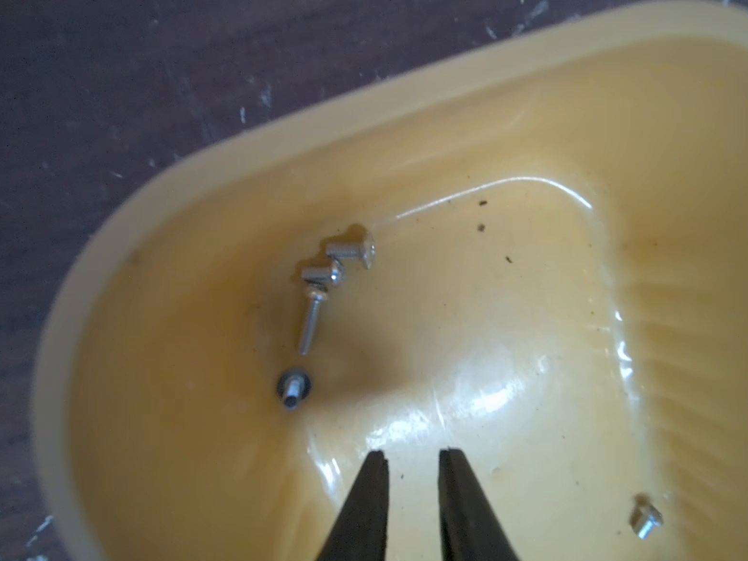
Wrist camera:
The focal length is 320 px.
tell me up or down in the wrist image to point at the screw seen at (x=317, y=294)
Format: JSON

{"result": "up"}

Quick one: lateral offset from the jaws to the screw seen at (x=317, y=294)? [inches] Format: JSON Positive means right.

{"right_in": -1.3}

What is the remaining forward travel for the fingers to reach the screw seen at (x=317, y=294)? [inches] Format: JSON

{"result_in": 1.5}

